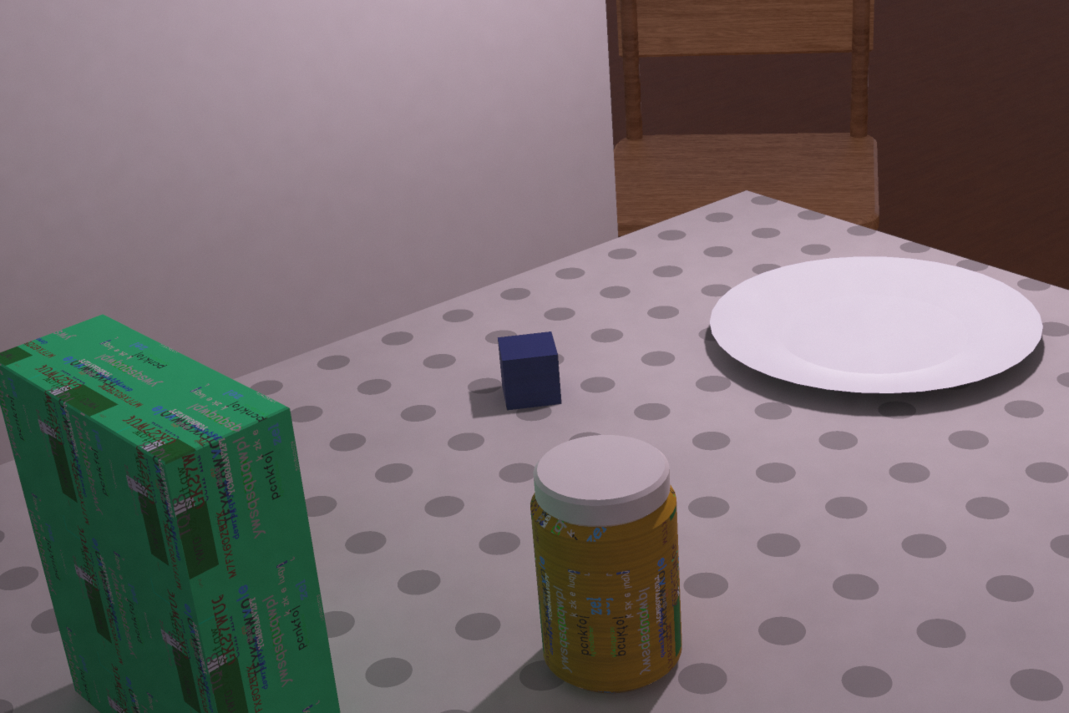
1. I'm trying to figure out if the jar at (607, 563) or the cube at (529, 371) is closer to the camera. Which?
the jar
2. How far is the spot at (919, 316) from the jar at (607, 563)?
19.2 inches
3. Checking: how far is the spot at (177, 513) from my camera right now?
23.5 inches
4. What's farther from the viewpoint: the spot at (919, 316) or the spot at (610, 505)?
the spot at (919, 316)
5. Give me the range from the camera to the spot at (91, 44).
46.1 inches
